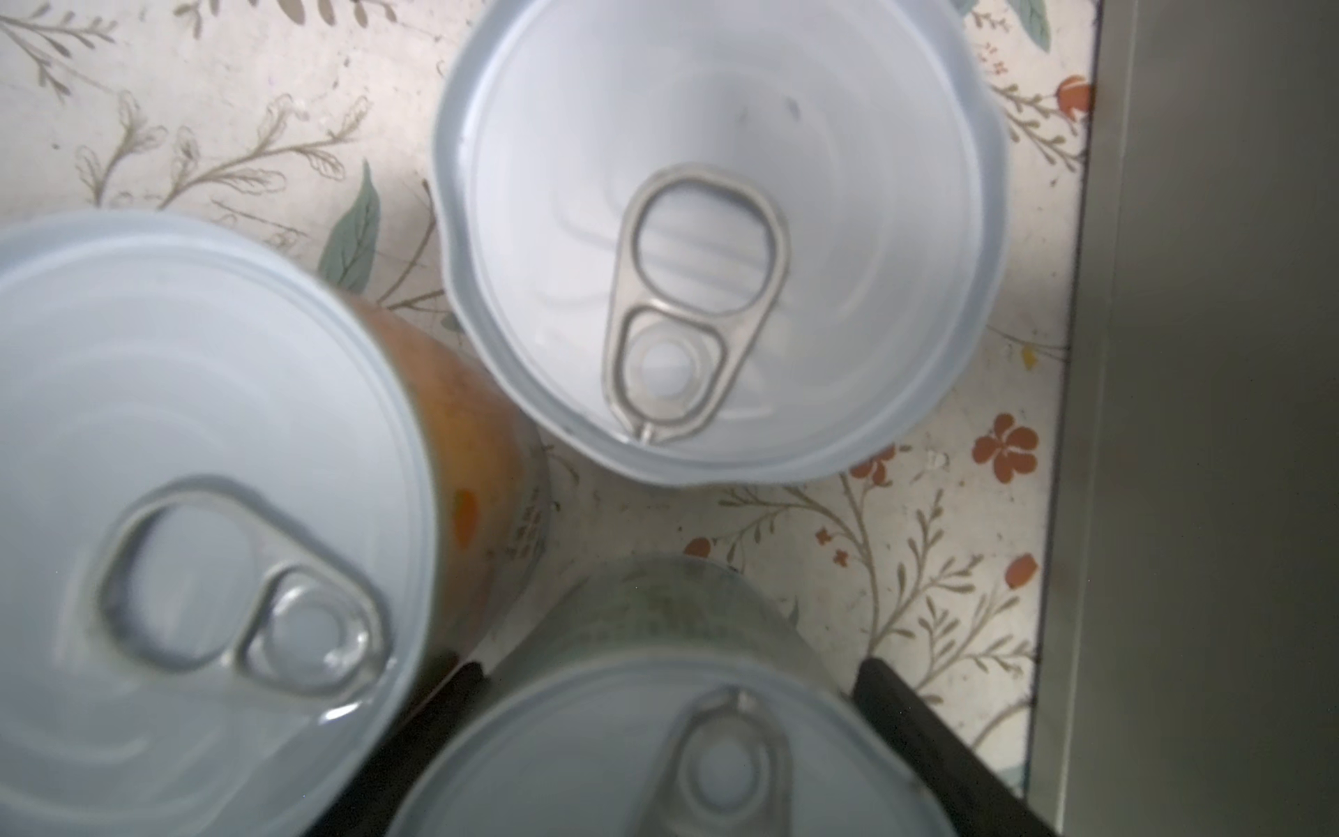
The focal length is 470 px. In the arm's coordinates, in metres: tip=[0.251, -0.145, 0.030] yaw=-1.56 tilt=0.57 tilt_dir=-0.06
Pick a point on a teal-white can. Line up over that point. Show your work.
Teal-white can: at (662, 716)
Where the gripper would land: (666, 691)
Error right in the image: about -0.002 m
Error up in the image: about 0.014 m, ignoring height (the point only appears below the landing spot because of the viewpoint)
Image right, in the arm's axes = (cos(yaw), sin(yaw)) = (cos(-1.56), sin(-1.56)) = (0.011, -1.000)
Image up, in the arm's axes = (-sin(yaw), cos(yaw)) = (1.000, 0.011)
Move = error right * image right + error up * image up = -0.002 * (0.011, -1.000) + 0.014 * (1.000, 0.011) = (0.014, 0.002) m
Goal = tip + move = (0.251, -0.145) + (0.014, 0.002) = (0.265, -0.143) m
Distance to move = sqrt(0.014^2 + 0.002^2) = 0.014 m
Lined up to begin with (within 0.02 m)? 0.014 < 0.02, so yes
